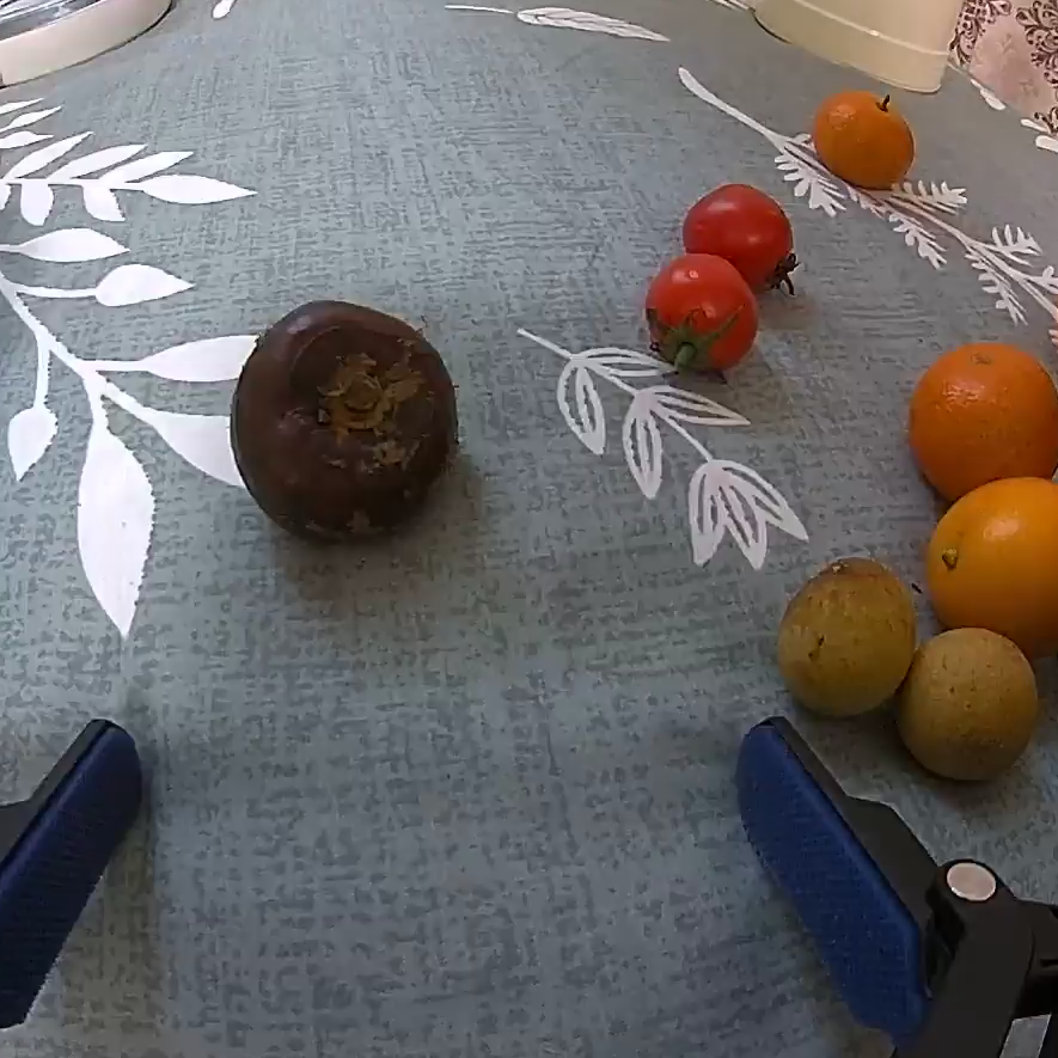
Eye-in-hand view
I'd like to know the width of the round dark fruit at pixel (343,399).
0.039m
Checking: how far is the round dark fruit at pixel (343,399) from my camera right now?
0.123m
